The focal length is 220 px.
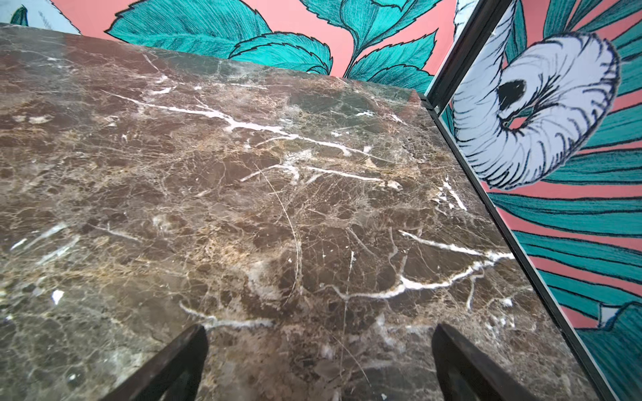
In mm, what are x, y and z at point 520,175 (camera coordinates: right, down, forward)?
(265, -37, 293)

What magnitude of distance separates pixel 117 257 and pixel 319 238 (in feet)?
0.477

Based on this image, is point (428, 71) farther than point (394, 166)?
Yes

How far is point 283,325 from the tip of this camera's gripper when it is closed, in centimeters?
6.5

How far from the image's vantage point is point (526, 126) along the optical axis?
290 millimetres

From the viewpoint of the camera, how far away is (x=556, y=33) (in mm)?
265

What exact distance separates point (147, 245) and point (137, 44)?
309mm

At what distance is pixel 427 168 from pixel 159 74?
352mm

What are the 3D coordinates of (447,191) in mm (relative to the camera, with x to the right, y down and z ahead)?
(149, -16, 258)

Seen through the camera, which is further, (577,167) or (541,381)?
(577,167)

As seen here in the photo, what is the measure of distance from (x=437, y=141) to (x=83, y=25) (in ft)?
1.738

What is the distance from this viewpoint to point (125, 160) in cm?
20.2

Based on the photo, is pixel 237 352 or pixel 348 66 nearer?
pixel 237 352

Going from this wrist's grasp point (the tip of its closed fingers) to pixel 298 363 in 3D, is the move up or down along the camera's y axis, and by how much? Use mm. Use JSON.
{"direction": "down", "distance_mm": 41}

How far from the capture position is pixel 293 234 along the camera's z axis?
19.0cm

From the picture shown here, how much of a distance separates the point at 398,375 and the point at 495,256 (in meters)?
0.149

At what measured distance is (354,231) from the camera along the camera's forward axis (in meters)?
0.203

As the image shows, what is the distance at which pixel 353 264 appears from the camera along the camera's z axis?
185 mm

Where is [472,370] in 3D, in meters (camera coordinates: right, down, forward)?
(0.049, 0.049, 0.071)

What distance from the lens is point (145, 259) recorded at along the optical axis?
0.518 ft

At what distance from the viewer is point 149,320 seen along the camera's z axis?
138 mm

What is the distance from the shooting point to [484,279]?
0.199 m

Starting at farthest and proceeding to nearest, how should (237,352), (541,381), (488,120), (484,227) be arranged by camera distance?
(488,120) > (484,227) > (541,381) > (237,352)

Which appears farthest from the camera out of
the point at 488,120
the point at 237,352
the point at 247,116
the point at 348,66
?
the point at 348,66

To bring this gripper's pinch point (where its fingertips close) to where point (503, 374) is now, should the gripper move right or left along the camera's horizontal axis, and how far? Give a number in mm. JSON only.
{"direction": "right", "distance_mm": 56}

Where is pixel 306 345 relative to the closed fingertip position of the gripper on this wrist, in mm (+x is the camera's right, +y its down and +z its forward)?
(-8, 34, 51)

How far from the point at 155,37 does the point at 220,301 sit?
40.1 cm
